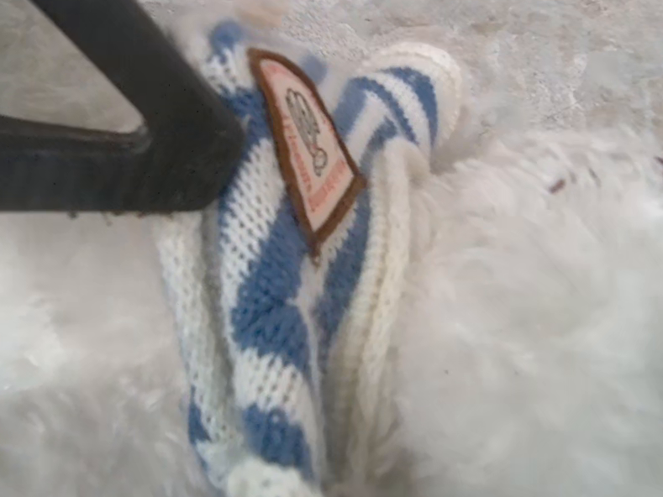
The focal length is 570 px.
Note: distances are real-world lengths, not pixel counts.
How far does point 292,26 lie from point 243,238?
22.3 cm

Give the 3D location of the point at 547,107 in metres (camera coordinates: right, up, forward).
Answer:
(0.106, 0.066, 0.284)

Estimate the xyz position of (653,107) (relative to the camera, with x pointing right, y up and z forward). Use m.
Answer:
(0.159, 0.067, 0.290)

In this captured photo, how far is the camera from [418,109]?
179mm

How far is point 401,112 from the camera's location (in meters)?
0.166

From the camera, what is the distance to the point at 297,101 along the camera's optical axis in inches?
4.28

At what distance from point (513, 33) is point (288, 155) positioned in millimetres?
245

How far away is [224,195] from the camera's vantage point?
98 millimetres

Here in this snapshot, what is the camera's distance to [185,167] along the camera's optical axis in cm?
8.8

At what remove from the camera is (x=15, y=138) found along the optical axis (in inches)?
3.04

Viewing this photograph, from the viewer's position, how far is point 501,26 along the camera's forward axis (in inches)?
11.99

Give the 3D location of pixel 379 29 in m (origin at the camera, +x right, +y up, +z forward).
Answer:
(0.024, 0.109, 0.296)

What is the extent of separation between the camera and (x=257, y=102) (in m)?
0.100

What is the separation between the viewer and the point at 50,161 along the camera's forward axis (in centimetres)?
7.8

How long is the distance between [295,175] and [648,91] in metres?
0.262
